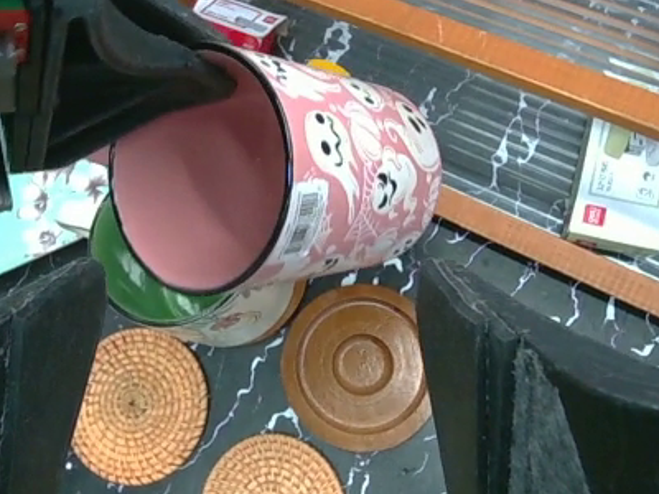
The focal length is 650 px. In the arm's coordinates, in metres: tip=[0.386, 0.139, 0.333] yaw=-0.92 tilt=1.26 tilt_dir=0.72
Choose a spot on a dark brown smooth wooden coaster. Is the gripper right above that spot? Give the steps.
Dark brown smooth wooden coaster: at (353, 372)
Going straight down, the gripper lands at: (369, 384)
Gap right in the picture ≈ -0.010 m
Gap up in the picture ≈ 0.008 m
Picture right, in the arm's axes = (cos(yaw), sin(yaw)) = (cos(-0.92), sin(-0.92)) = (0.606, -0.796)
Picture up, in the arm's axes = (-sin(yaw), cos(yaw)) = (0.796, 0.606)
Move = gap right × picture right + gap up × picture up = -0.010 × (0.606, -0.796) + 0.008 × (0.796, 0.606) = (0.000, 0.013) m
Target = tip + move = (0.386, 0.139) + (0.000, 0.013) = (0.386, 0.152) m
Distance to move = √(0.000² + 0.013²) = 0.013 m
Lined up (within 0.02 m)? 0.013 < 0.02, so yes
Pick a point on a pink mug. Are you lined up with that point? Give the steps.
Pink mug: at (305, 175)
Going straight down, the gripper lands at: (369, 384)
Gap right in the picture ≈ 0.005 m (as if seen from straight overhead; perspective puts the point's pixel left of the landing spot)
Gap up in the picture ≈ 0.039 m
Picture right, in the arm's axes = (cos(yaw), sin(yaw)) = (cos(-0.92), sin(-0.92)) = (0.606, -0.796)
Picture up, in the arm's axes = (-sin(yaw), cos(yaw)) = (0.796, 0.606)
Move = gap right × picture right + gap up × picture up = 0.005 × (0.606, -0.796) + 0.039 × (0.796, 0.606) = (0.034, 0.020) m
Target = tip + move = (0.386, 0.139) + (0.034, 0.020) = (0.420, 0.159) m
Distance to move = √(0.034² + 0.020²) = 0.039 m
Lined up (within 0.02 m)? 0.039 ≥ 0.02, so no
